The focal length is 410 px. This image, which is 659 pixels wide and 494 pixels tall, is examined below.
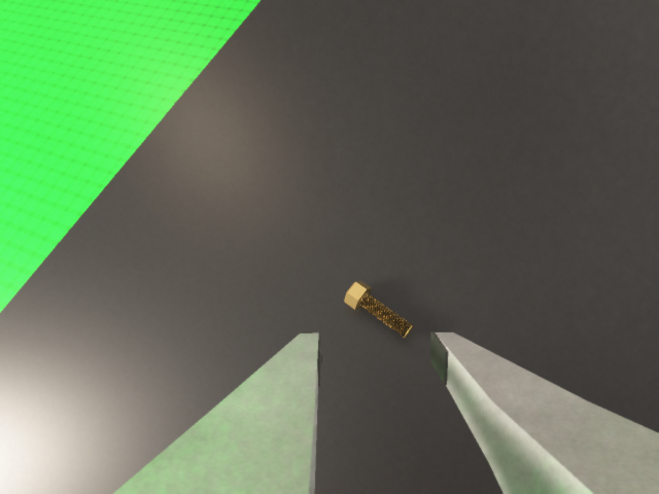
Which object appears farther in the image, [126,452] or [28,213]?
[28,213]

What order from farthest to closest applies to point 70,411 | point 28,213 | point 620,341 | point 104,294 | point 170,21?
point 170,21 > point 28,213 > point 104,294 > point 70,411 > point 620,341

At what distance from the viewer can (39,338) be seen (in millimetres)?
239

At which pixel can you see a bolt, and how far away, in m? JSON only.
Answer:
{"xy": [376, 308], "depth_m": 0.207}

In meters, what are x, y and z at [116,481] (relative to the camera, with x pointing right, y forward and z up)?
(-0.102, 0.199, -0.113)

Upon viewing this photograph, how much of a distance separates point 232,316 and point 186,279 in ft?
0.126

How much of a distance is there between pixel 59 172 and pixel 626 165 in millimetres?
369

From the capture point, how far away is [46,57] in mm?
363

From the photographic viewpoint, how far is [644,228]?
21.4 centimetres

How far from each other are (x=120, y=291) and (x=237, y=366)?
89mm

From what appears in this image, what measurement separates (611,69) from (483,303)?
18.1cm

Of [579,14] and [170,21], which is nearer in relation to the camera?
[579,14]

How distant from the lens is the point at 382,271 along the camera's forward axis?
0.225 metres

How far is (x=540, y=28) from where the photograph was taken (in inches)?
11.27

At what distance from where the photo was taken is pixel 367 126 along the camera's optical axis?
27.1cm

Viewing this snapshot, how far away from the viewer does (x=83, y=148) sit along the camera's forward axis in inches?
12.04

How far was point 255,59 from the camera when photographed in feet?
1.038

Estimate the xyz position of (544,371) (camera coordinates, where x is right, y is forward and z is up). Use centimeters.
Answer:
(10.0, 19.2, -5.8)
